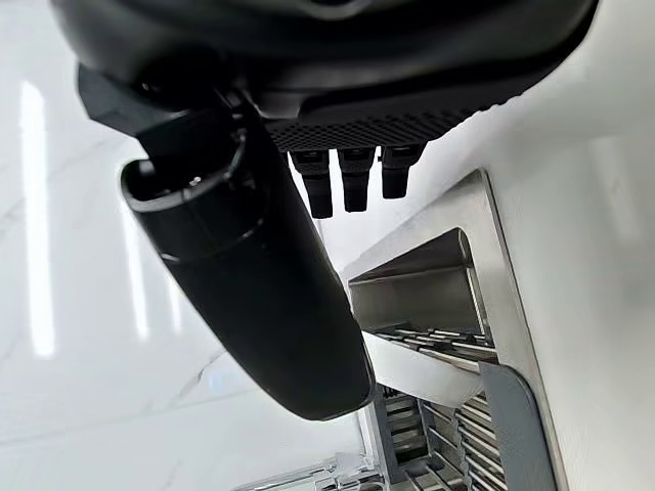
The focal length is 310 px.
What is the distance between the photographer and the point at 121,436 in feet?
1.65

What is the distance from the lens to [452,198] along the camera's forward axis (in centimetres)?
15.9

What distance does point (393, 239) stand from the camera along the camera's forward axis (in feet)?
0.77

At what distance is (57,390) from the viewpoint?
0.50 metres

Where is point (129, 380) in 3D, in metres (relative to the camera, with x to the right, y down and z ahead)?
(-0.331, 0.211, 0.519)

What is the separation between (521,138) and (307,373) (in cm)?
11.8

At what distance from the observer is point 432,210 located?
17.7 centimetres

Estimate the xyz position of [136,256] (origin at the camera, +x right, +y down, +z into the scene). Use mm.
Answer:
(-341, 3, 555)

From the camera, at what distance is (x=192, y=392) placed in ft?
1.75

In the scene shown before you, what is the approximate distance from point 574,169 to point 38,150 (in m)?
0.77

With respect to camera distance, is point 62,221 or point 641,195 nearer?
point 641,195

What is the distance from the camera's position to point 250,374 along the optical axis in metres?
0.07

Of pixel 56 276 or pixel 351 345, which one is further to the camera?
pixel 56 276

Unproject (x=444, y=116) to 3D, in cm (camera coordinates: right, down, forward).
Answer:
(2.5, -3.0, 6.6)

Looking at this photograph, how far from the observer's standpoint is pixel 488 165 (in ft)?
0.45

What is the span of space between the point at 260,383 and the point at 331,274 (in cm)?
3.0

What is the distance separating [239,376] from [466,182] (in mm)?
520

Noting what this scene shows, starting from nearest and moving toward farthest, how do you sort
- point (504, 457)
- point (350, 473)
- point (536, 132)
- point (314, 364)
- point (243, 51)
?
point (243, 51), point (314, 364), point (536, 132), point (504, 457), point (350, 473)

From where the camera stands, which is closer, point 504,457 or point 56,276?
point 504,457

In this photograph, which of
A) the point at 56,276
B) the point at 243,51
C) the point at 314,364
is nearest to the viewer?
the point at 243,51

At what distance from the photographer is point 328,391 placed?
0.07 meters

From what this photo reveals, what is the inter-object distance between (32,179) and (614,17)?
0.76 meters

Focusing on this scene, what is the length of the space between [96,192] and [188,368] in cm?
35.9
